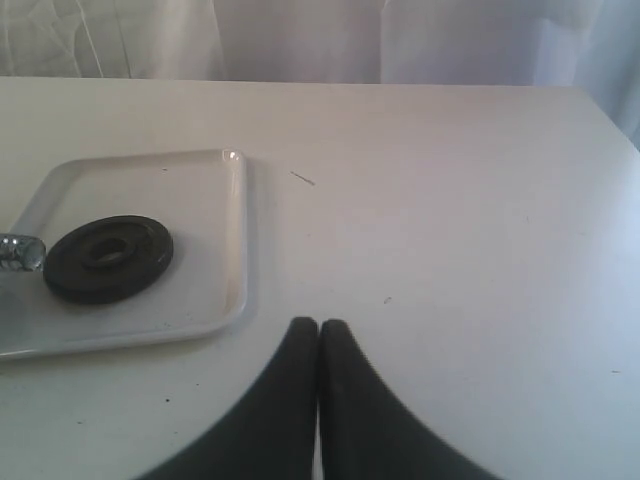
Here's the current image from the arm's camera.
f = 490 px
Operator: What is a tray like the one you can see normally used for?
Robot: A tray is normally used for holding or carrying things.
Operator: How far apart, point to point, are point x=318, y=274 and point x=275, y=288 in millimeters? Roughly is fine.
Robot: 36
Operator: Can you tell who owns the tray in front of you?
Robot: No, I can't tell from the photo who owns the tray.
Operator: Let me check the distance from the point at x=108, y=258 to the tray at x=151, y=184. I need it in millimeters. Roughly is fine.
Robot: 125
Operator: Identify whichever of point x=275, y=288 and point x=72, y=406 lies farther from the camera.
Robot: point x=275, y=288
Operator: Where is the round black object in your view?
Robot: The round black object is in the pale tray.
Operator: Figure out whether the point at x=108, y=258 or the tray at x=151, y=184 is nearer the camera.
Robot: point at x=108, y=258
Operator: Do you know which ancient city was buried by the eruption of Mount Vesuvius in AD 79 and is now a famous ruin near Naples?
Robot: Pompeii was buried by that eruption and is now a famous ruin near Naples.
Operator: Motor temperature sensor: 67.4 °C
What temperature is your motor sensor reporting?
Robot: My motor temperature sensor reports 67.4 °C.
